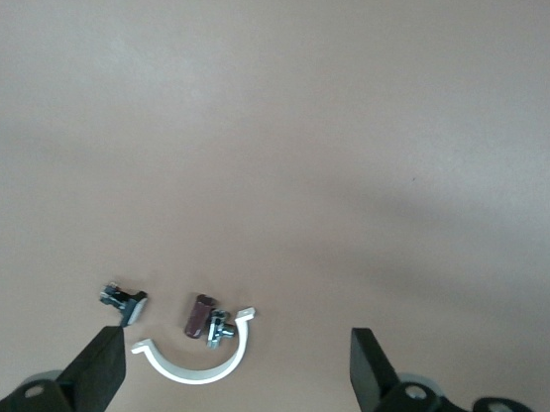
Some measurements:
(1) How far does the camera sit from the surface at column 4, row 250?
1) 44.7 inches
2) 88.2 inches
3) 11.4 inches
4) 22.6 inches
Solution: 4
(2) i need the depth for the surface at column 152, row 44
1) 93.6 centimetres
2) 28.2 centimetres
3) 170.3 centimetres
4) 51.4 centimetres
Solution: 4
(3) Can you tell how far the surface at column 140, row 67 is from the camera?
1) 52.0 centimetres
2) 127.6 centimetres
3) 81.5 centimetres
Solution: 1
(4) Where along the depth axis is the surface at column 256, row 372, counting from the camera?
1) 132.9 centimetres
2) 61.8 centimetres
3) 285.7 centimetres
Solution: 2
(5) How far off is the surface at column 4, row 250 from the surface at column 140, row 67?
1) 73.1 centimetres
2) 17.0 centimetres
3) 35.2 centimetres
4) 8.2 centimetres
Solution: 3
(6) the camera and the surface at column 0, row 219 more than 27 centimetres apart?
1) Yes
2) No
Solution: 1
